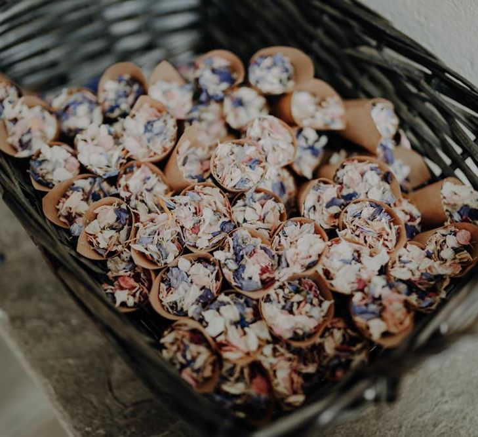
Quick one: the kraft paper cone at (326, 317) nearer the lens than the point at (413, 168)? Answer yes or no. yes
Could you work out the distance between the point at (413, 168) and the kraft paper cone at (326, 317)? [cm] 17.5 centimetres
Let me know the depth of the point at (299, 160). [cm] 66.0 centimetres
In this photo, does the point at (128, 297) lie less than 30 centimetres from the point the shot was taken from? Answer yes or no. no
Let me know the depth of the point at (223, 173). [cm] 60.7 centimetres
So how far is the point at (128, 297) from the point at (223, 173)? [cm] 11.7 centimetres
